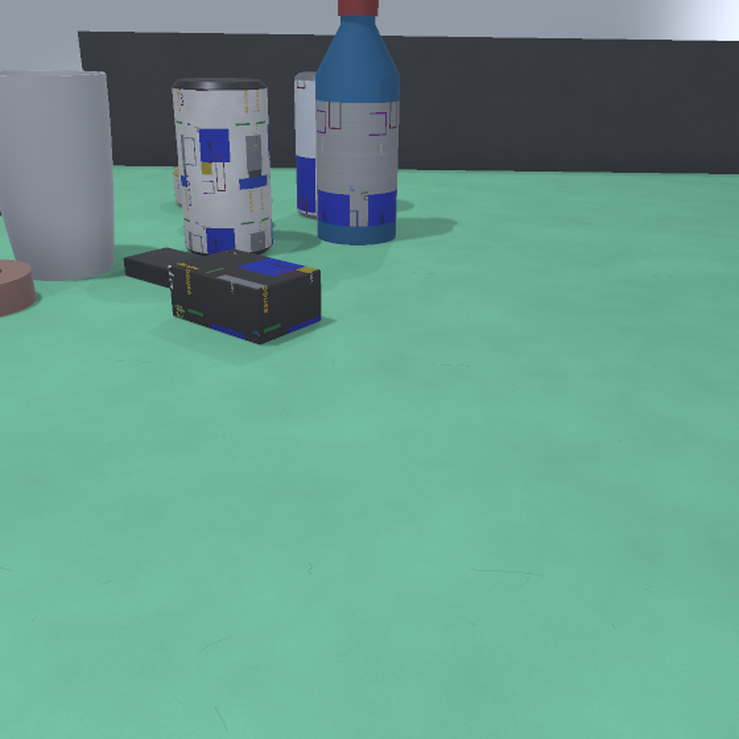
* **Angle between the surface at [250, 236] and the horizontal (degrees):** 90 degrees
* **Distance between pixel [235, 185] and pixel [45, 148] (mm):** 126 mm
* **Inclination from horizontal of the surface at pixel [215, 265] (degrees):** 0 degrees
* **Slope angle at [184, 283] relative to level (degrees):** 90 degrees
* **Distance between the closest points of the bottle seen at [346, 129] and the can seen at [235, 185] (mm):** 43 mm
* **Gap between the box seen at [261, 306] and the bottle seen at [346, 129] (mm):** 149 mm
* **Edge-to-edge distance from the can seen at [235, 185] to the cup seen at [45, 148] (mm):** 45 mm
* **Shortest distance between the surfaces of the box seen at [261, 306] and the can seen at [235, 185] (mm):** 85 mm
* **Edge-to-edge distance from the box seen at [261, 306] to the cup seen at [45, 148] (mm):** 101 mm
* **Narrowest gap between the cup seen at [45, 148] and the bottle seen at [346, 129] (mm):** 155 mm
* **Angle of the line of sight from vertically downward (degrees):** 67 degrees
